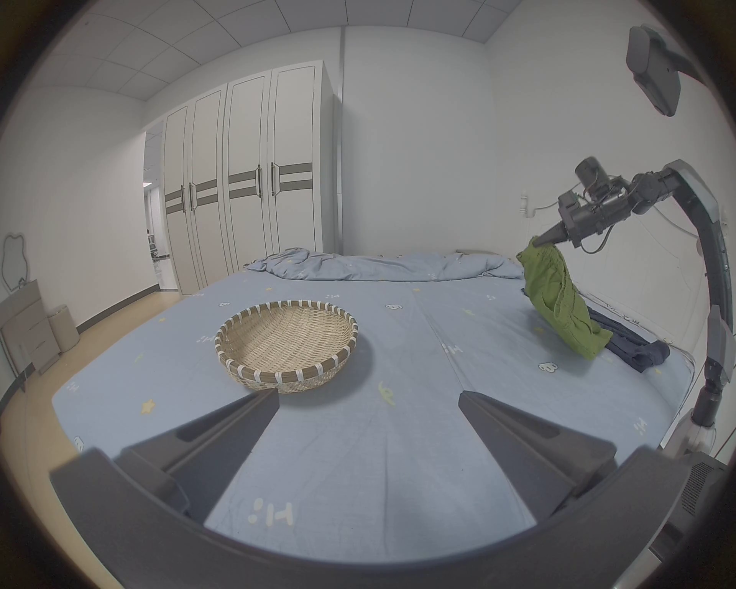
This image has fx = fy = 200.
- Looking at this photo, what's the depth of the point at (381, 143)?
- It's roughly 5.0 feet from the lens.
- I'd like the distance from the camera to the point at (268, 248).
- The point at (268, 248) sits about 4.6 feet away.
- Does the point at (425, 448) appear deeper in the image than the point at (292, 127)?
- No.
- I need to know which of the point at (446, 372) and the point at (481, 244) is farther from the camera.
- the point at (481, 244)
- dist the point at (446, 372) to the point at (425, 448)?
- Estimated: 0.5 feet.
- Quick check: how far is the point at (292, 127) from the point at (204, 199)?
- I get 2.9 feet.
